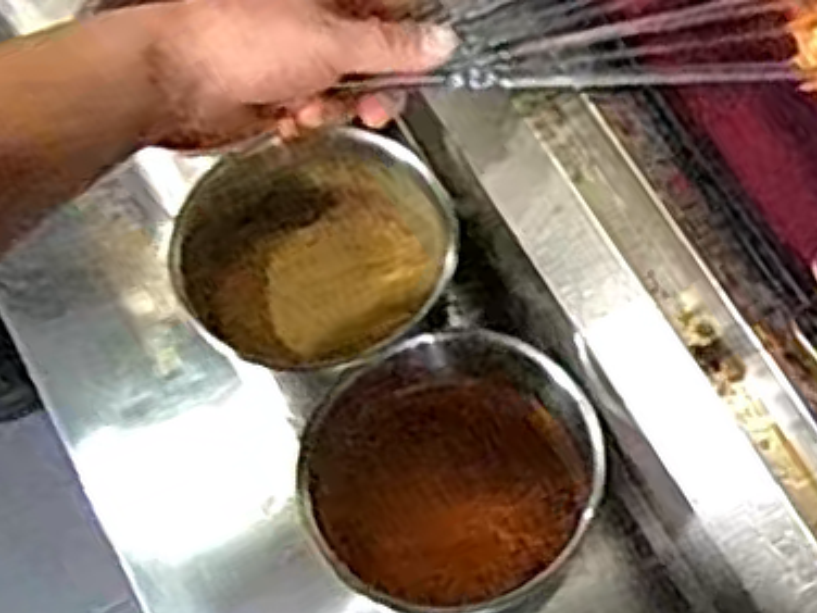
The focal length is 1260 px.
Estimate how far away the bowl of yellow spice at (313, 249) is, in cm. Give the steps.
Edges: (167, 249), (459, 249)
Actual size ~ 17.0 cm
Size in the image = 459 - 167 = 292 px
Distance from the camera = focal length * actual size / size in the image = 1260 * 17.0 / 292 = 73.4 cm
